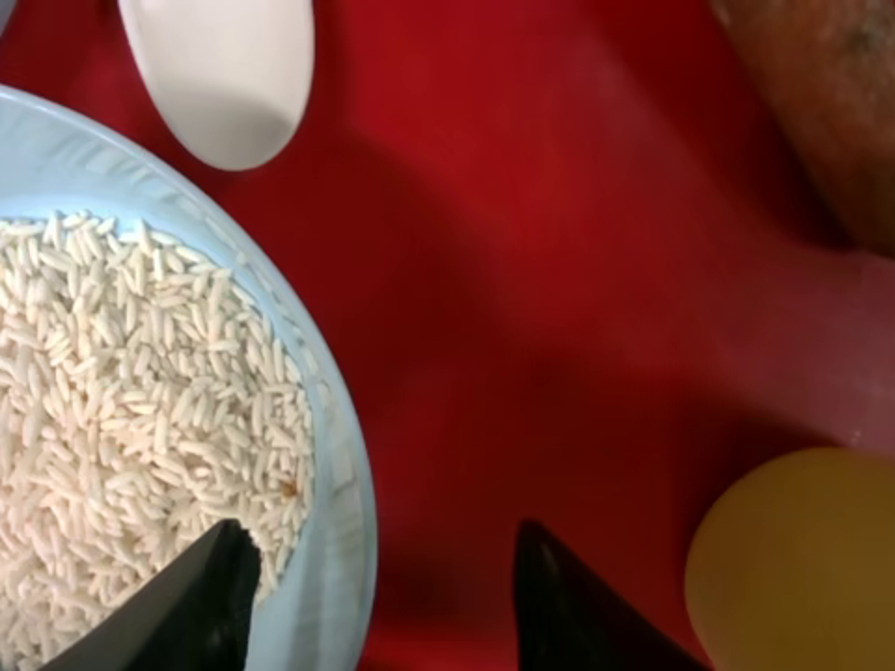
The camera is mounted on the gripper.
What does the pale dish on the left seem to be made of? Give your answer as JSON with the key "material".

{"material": "probably plastic or glazed ceramic"}

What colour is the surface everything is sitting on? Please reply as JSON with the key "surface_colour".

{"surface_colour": "red"}

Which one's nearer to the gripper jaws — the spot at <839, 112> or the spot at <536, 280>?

The spot at <536, 280>

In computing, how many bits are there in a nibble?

Four bits

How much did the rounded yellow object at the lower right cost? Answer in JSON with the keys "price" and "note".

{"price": null, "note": "can't tell the price from a photo"}

